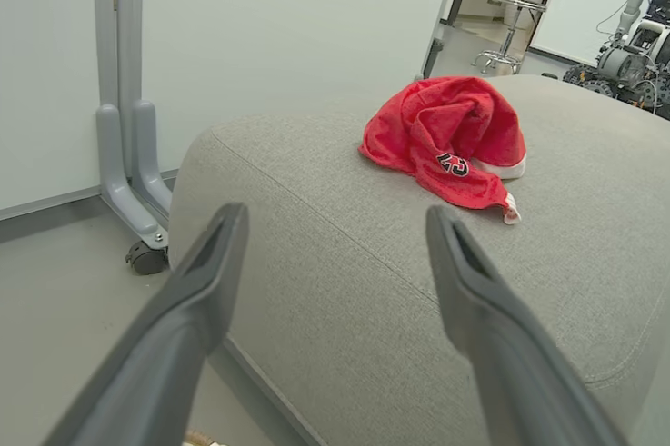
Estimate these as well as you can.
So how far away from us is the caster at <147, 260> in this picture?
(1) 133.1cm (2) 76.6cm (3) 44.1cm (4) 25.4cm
2
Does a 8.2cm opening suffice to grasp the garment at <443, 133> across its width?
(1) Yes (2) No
2
